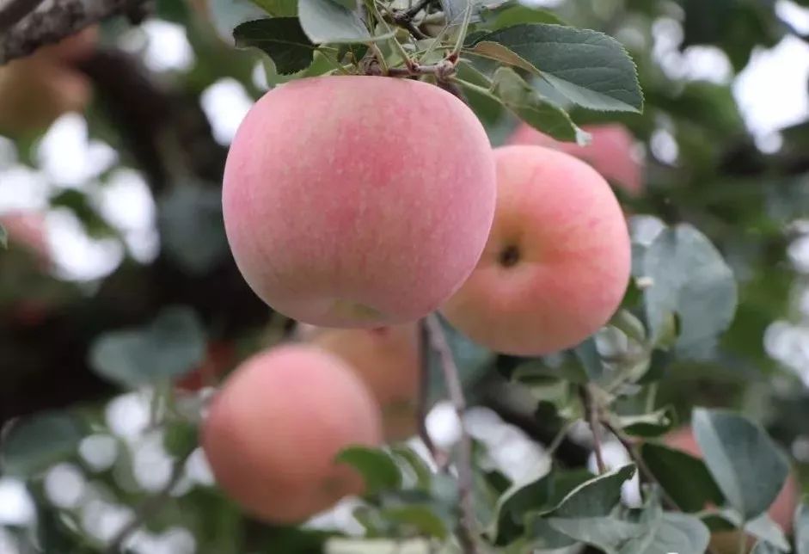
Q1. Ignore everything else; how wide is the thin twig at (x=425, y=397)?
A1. 4 mm

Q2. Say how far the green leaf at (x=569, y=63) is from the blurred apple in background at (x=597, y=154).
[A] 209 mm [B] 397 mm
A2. B

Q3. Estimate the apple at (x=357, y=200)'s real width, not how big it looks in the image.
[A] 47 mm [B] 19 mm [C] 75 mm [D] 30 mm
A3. C

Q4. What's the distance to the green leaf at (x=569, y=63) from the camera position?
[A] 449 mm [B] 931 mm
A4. A

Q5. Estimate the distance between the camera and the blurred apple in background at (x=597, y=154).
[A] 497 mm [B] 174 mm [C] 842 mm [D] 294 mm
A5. C

